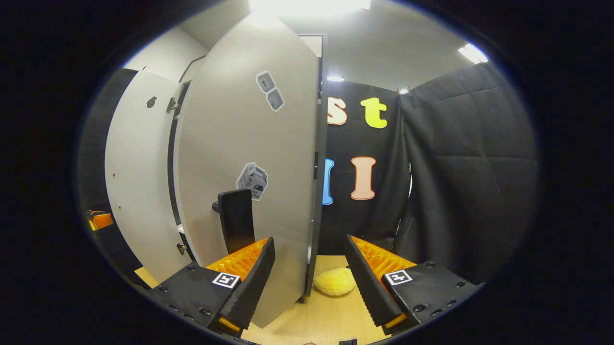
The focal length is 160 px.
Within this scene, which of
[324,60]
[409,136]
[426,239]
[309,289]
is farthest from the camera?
[409,136]

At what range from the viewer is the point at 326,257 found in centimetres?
81.8

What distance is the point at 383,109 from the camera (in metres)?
0.947

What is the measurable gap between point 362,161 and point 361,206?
344 millimetres

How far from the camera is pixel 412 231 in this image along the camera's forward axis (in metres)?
0.751

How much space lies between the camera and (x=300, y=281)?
311mm

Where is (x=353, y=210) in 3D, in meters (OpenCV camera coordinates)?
(0.302, 0.255, 0.957)

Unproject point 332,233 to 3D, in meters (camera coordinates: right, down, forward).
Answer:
(0.160, 0.427, 0.938)

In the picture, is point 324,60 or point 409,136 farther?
point 409,136

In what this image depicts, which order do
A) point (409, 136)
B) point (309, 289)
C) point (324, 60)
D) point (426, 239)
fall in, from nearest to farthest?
point (324, 60) < point (309, 289) < point (426, 239) < point (409, 136)

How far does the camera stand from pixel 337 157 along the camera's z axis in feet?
3.093

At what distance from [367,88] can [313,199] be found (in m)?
1.136

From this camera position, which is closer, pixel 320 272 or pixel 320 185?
pixel 320 185

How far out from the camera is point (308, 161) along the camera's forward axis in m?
0.280

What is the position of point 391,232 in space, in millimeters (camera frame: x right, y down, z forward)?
(584, 448, 887)

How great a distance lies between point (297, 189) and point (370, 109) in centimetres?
101.3

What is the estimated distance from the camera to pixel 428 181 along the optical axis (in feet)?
2.224

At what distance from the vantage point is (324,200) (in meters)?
0.906

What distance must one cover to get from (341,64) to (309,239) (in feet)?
4.626

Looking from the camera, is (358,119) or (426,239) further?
(358,119)

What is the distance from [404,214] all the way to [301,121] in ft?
3.249

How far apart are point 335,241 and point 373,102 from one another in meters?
1.168

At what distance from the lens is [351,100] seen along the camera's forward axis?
0.944 metres
